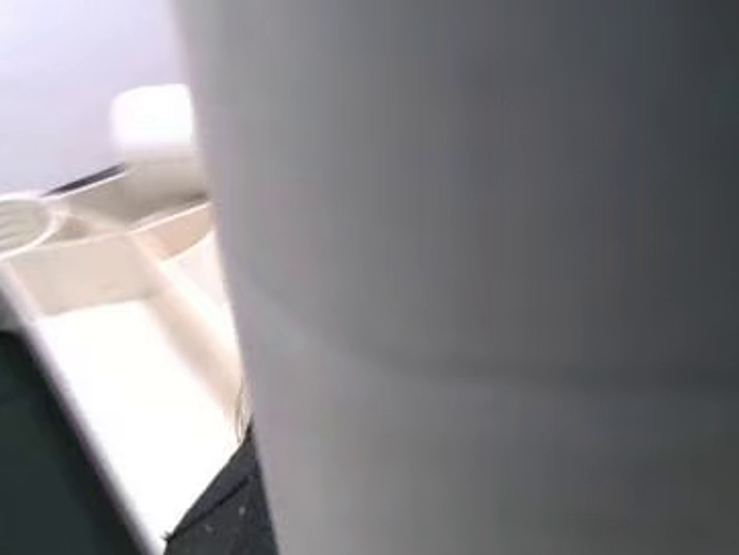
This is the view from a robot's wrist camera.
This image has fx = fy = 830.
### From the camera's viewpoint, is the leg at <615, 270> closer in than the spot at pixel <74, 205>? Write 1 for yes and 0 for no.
1

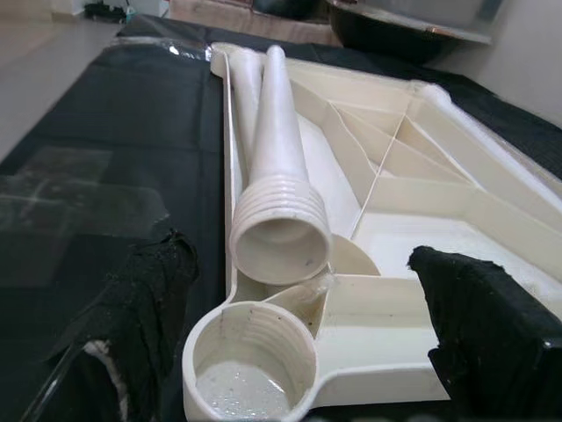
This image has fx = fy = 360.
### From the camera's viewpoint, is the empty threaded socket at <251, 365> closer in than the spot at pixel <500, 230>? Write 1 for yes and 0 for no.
1

